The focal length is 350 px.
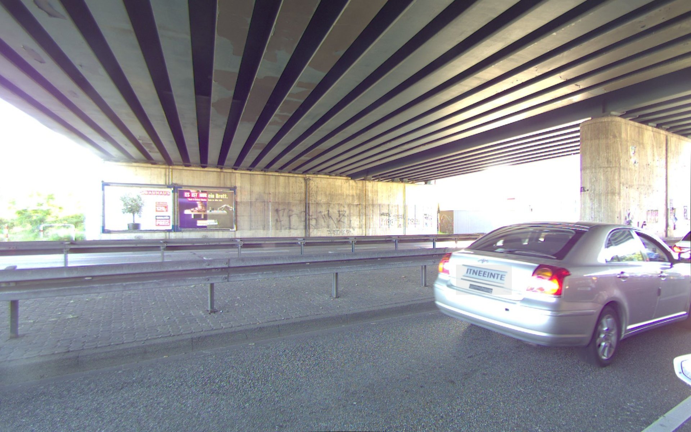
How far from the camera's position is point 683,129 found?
15.4m

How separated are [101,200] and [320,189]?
47.3 feet

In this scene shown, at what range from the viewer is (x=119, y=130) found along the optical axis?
15.4 metres

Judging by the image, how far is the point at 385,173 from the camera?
32.0 m

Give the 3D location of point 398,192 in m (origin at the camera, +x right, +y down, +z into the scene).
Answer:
(4.62, -2.25, 32.24)

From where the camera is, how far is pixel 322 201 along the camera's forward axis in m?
28.3

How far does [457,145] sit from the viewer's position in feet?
65.9

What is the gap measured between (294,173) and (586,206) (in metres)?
19.6

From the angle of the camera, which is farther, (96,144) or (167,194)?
(167,194)

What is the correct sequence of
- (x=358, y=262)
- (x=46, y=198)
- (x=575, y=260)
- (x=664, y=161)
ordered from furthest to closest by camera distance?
1. (x=46, y=198)
2. (x=664, y=161)
3. (x=358, y=262)
4. (x=575, y=260)

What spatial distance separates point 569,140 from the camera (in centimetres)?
1803

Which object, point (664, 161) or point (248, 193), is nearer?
point (664, 161)

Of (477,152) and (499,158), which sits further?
(499,158)

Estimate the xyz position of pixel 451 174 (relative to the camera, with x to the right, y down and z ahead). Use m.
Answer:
(9.16, -3.79, 31.41)

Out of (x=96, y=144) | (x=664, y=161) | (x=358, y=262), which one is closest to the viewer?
(x=358, y=262)

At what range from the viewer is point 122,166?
843 inches

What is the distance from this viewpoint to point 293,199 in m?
27.1

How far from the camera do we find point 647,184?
13466mm

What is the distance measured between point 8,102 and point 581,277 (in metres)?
16.2

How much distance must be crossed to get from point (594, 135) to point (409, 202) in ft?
68.5

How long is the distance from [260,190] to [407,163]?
1105 centimetres

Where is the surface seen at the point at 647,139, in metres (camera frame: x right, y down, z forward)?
(11.33, -2.89, 13.42)

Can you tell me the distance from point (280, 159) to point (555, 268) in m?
21.2
